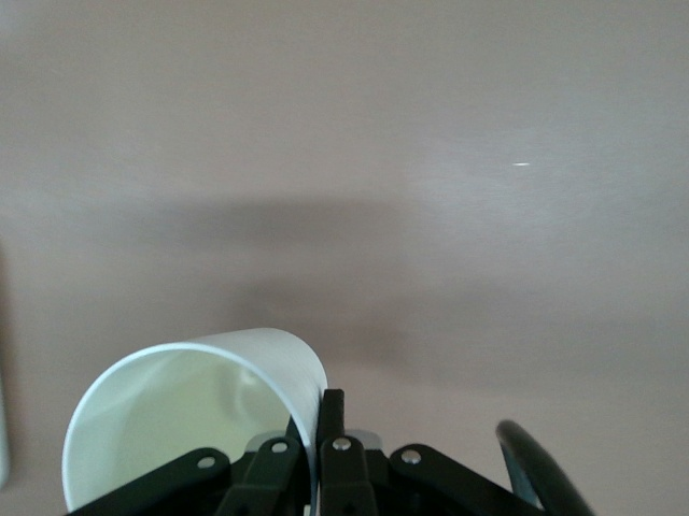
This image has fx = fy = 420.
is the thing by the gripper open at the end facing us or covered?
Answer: it's open at that end, with no lid on it.
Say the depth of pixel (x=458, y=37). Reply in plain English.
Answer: Seen from the camera, pixel (x=458, y=37) lies at a depth of 25.4 cm.
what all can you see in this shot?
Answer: there's a white cup, black gripper fingers with screws, a dark curved piece at the lower right, a bit of something pale at the left edge, and a plain shiny surface.
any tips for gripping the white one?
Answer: pinch the rim gently, don't squash it
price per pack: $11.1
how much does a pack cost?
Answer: a pack costs $11.1.
